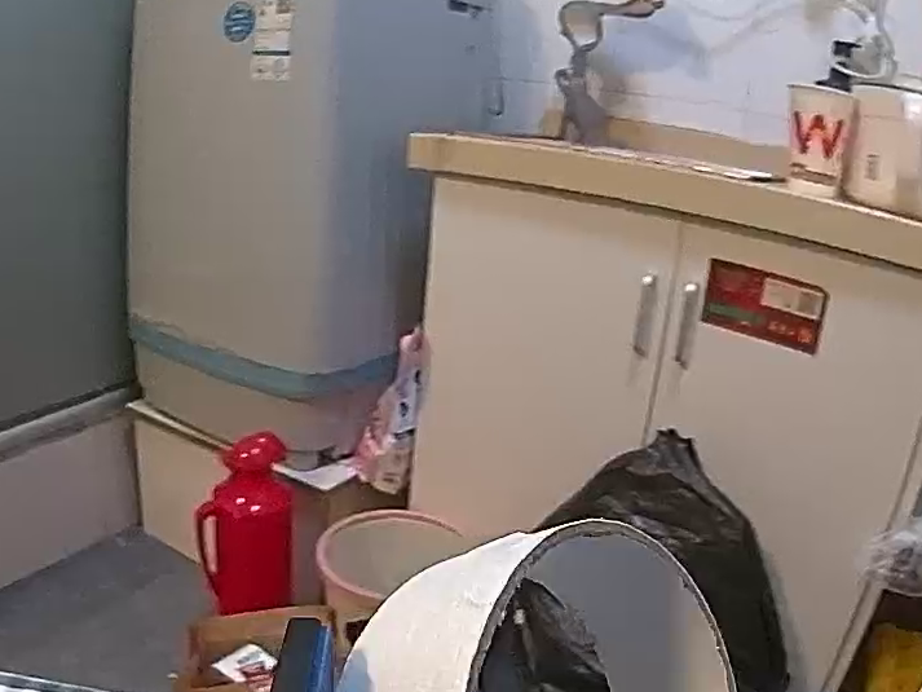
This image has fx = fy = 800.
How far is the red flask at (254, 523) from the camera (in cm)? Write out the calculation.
Real span ~ 14.0 cm
Endpoints: (195, 523), (291, 523)
Span in the image = 291 - 195 = 96 px
Distance from the camera = focal length * real span / span in the image = 800 * 14.0 / 96 = 116.7 cm
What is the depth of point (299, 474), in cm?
121.1
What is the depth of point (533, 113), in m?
1.34
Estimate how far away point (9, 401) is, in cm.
125.8
